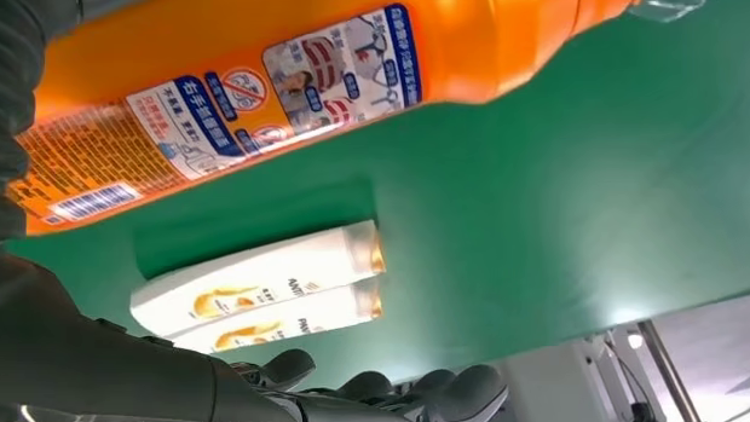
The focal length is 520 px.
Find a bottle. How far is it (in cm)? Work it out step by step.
Pixel: (301, 265)
Endpoints: (133, 314), (381, 243)
Span in the image = sqrt((381 - 133)^2 + (314 - 243)^2) = 258 px
Actual span: about 18.9 cm
Distance = focal length * actual span / span in the image = 520 * 18.9 / 258 = 38.1 cm
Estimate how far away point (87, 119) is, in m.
0.18
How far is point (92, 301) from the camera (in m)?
0.45
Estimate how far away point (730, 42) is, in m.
0.32
